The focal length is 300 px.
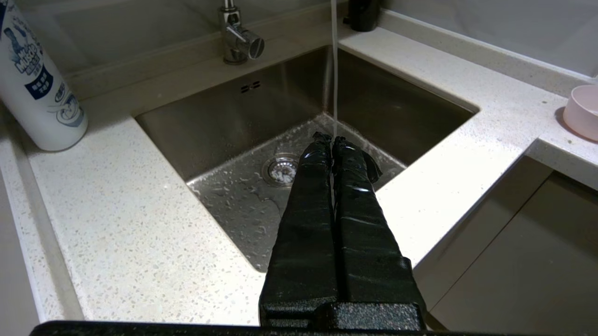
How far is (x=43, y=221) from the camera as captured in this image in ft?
1.161

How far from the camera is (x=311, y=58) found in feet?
2.421

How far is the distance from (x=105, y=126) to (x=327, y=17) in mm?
602

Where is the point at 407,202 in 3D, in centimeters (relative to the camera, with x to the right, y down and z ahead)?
(14.1, 4.0, 39.8)

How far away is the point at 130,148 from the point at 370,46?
57.6cm

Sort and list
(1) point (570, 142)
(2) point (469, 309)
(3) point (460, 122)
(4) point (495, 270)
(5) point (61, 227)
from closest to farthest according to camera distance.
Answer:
(5) point (61, 227), (1) point (570, 142), (3) point (460, 122), (4) point (495, 270), (2) point (469, 309)

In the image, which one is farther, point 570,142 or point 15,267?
point 570,142

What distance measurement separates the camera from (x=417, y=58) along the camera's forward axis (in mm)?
681

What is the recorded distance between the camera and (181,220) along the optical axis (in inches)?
14.68

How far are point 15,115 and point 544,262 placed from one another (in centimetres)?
96.0

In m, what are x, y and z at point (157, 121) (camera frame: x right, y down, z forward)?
(-0.269, -0.097, 0.571)

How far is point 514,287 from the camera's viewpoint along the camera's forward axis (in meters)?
0.709

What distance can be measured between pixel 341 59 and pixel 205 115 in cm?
36.6

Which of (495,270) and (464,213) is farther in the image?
(495,270)

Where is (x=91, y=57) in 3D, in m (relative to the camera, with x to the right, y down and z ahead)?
(-0.380, -0.211, 0.548)

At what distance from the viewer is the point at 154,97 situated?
0.572m

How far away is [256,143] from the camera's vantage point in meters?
0.783

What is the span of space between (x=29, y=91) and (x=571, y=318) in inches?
41.48

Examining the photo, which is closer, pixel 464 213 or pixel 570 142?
pixel 464 213

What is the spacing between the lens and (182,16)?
610 millimetres

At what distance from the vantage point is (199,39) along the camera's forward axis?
655 mm

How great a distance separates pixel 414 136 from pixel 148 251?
1.946 ft

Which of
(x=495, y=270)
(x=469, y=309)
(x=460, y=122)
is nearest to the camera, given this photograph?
(x=460, y=122)
